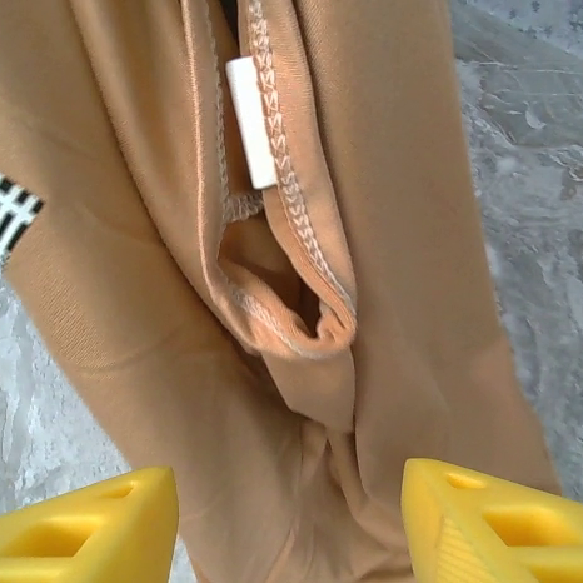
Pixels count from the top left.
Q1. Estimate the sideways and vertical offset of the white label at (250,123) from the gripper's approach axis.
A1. 0.8 cm left / 6.2 cm up

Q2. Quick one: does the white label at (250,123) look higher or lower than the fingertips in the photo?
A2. higher

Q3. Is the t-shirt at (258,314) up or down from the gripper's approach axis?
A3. up

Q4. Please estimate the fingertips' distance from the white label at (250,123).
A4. 7.3 cm

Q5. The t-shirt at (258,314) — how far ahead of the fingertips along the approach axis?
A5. 3.3 cm

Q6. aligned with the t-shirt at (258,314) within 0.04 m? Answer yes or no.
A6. yes

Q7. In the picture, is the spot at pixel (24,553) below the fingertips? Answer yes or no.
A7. yes

